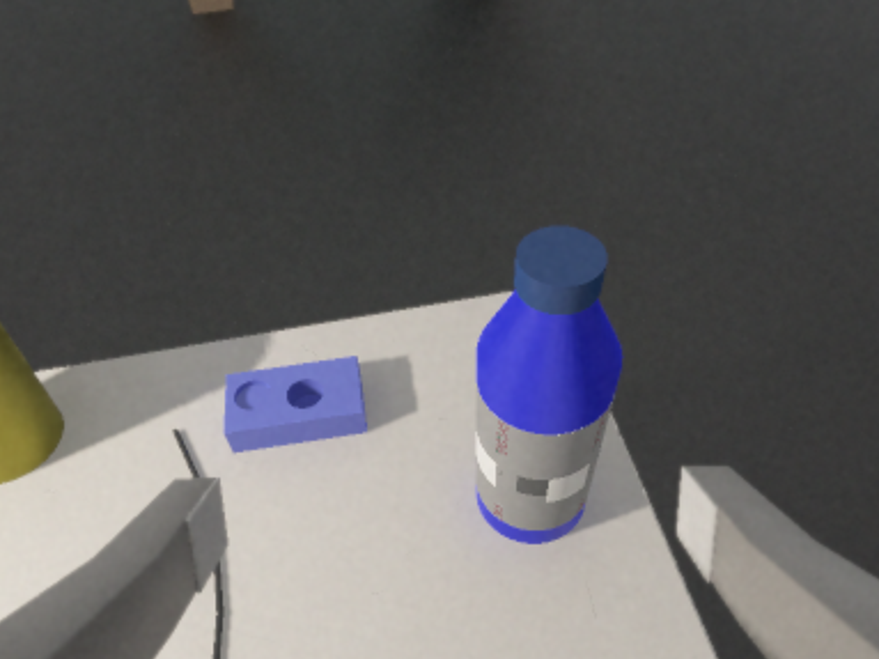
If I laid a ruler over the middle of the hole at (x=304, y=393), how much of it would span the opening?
About 2 cm
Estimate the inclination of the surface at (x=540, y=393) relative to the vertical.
About 25°
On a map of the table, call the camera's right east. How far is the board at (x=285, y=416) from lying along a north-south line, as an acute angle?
About 83°
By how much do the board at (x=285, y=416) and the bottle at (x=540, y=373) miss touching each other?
About 7 cm
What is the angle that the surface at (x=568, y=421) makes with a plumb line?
About 0°
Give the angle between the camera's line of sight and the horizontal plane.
About 47°
